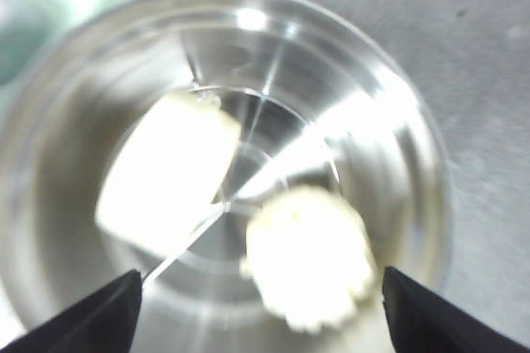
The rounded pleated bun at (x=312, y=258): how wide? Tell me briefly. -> The rounded pleated bun at (x=312, y=258): about 5.1cm.
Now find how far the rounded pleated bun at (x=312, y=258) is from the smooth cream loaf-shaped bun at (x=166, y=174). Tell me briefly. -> ~6.4cm
